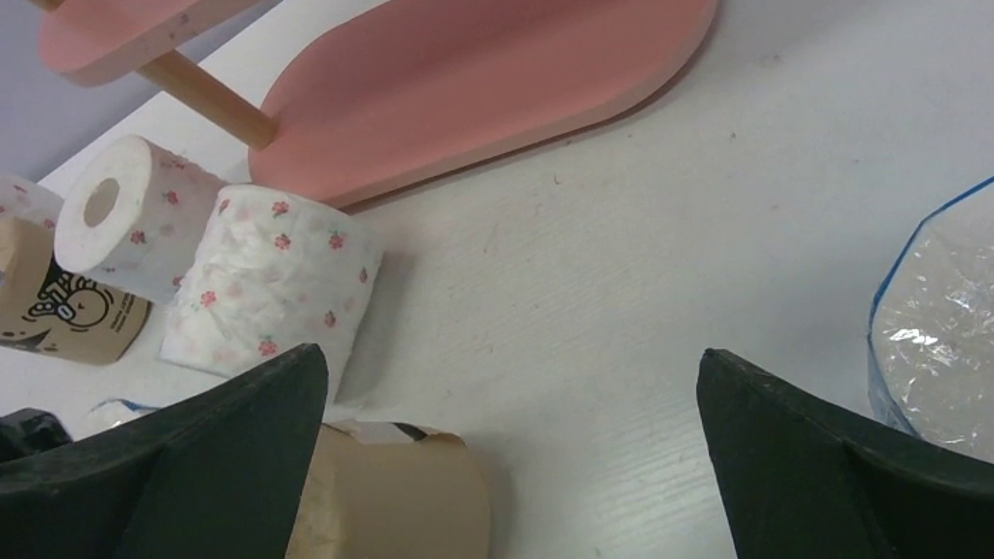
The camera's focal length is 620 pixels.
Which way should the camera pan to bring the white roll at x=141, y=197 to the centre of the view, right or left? left
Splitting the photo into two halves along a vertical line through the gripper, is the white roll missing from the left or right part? right
